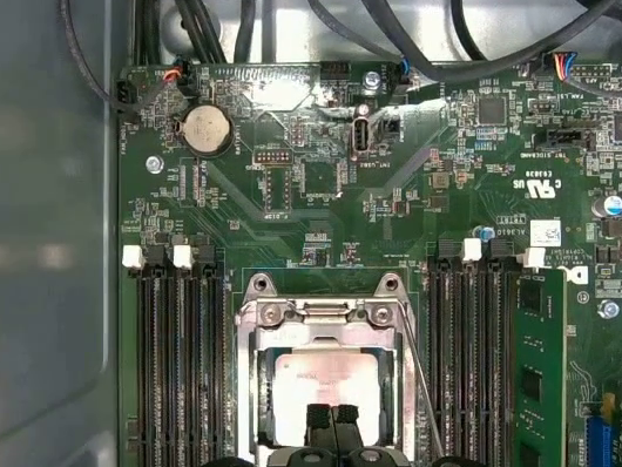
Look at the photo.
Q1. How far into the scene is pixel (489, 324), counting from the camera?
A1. The camera is 19.4 centimeters from pixel (489, 324).

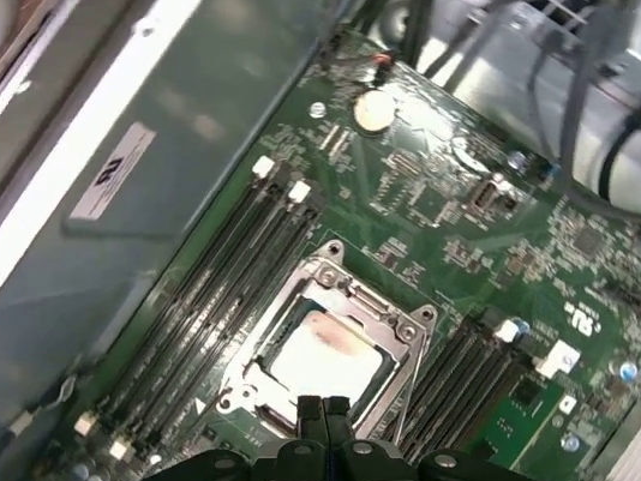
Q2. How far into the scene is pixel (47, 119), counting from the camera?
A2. The camera is 8.6 centimeters from pixel (47, 119).

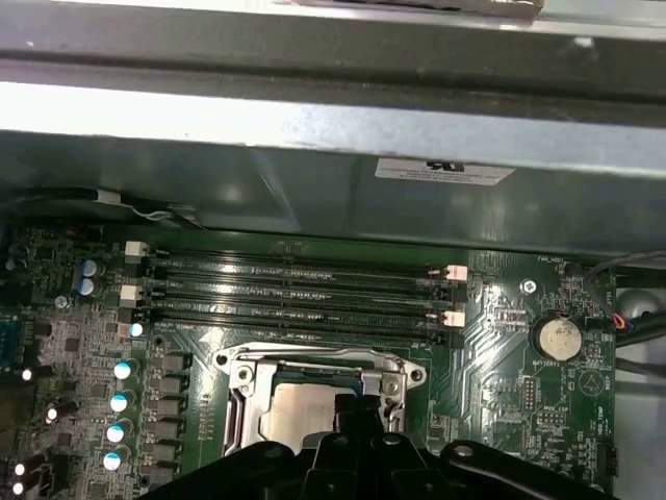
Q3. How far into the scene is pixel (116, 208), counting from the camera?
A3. The camera is 18.1 centimeters from pixel (116, 208).

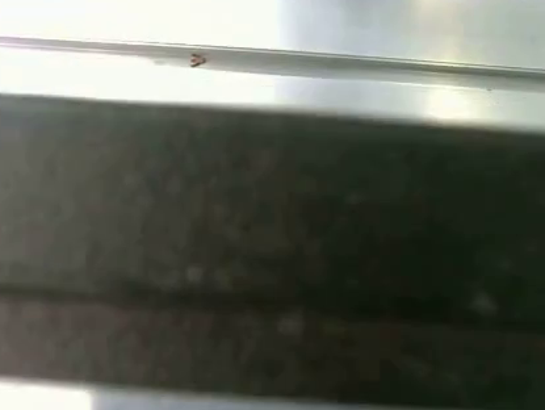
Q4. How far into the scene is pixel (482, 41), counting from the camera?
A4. The camera is 21.4 centimeters from pixel (482, 41).

